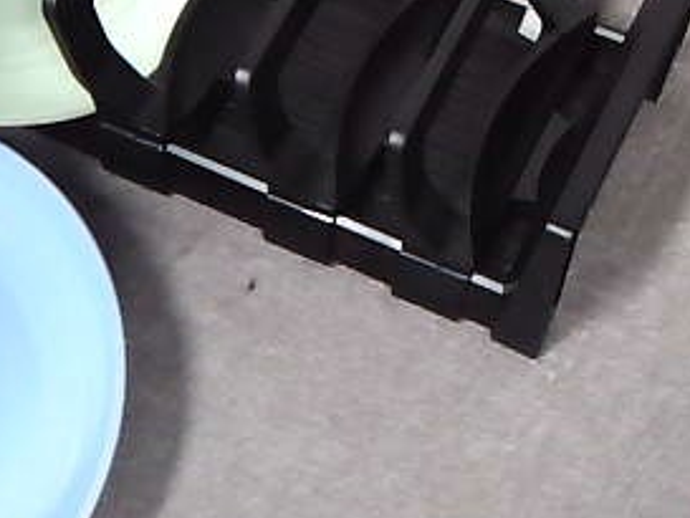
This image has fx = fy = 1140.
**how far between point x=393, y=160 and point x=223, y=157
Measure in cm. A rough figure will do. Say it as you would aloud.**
seven centimetres

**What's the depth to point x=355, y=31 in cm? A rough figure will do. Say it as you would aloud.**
thirty-nine centimetres

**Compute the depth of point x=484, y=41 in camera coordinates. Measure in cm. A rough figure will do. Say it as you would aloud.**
thirty-eight centimetres

